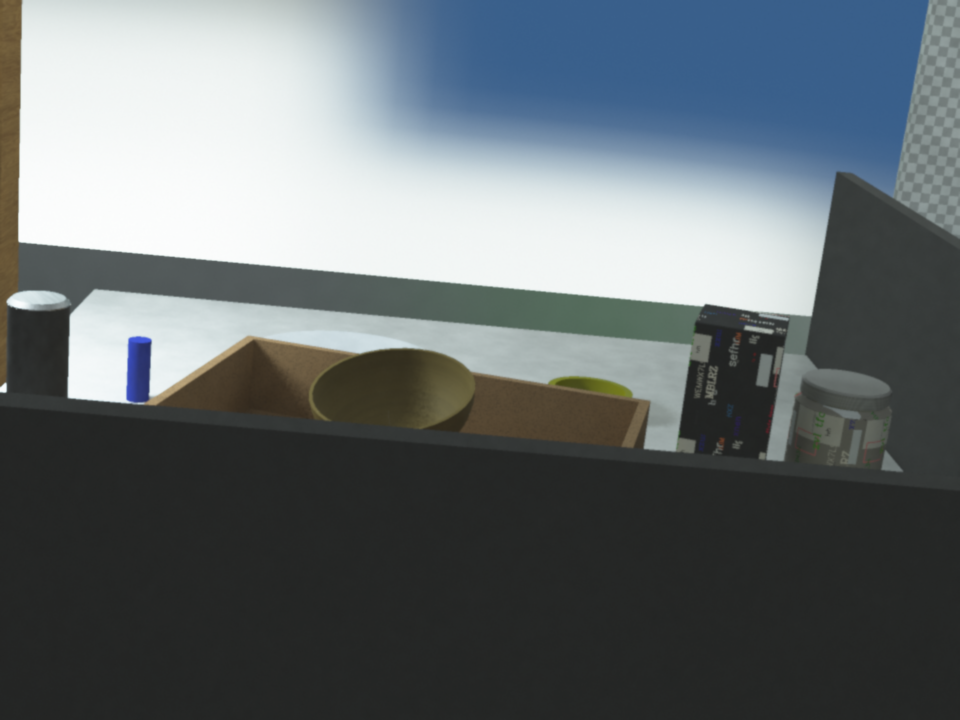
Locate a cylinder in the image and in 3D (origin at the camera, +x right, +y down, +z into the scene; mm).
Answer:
[138,369], at (-334, 9, 1442)

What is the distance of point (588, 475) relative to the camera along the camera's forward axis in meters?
0.70

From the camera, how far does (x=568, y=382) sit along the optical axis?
160.1cm

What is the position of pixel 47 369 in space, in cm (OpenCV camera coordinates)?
(-37.7, 0.8, 128.3)

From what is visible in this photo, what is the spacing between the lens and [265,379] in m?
1.45

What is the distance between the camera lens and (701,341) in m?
1.22

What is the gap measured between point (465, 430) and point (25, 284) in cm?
406.6

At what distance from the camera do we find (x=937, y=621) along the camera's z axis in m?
0.72

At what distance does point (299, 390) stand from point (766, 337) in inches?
18.88

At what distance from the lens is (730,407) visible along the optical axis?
4.019 feet

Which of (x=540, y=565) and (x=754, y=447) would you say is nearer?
(x=540, y=565)

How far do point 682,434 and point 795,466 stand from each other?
1.730 feet

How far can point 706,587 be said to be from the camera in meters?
0.72

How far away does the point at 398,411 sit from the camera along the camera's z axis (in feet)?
4.44

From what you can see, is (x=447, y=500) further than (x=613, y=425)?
No

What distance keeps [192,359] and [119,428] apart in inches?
36.73

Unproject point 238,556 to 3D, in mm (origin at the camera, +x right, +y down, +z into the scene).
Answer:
(-116, 94, 706)

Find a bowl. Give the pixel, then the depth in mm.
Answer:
(395,390), 1359 mm

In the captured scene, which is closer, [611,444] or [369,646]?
[369,646]
